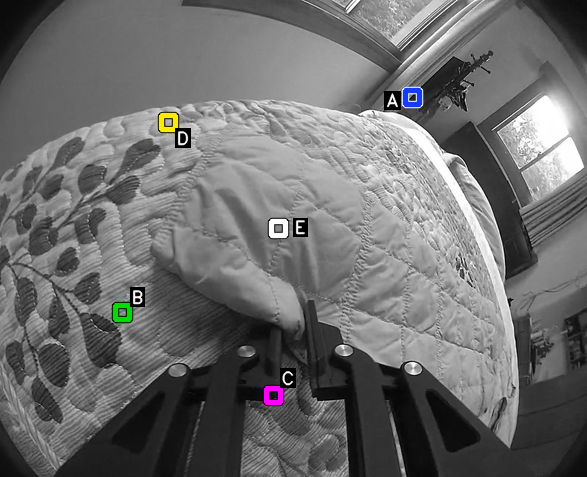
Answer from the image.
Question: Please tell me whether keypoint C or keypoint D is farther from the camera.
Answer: keypoint D

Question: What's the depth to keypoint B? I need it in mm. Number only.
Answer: 75

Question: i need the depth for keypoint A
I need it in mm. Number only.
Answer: 1385

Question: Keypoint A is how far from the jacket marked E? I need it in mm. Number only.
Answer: 2075

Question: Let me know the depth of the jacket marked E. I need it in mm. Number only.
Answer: 113

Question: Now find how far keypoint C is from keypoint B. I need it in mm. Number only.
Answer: 72

